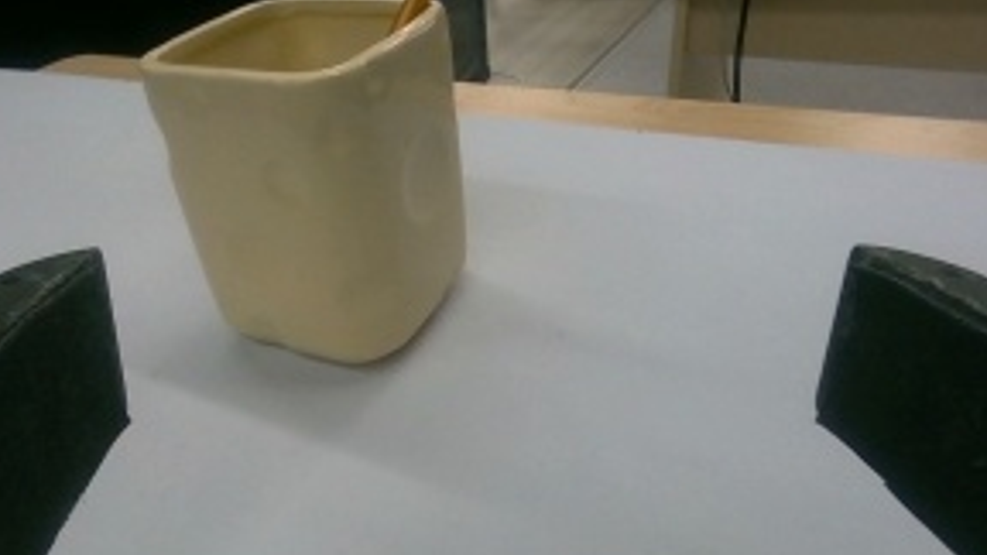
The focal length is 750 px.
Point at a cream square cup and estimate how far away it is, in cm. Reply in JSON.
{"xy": [299, 101], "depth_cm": 20.9}
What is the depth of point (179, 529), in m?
0.222
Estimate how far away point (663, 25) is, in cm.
277.9
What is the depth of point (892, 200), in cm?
32.5
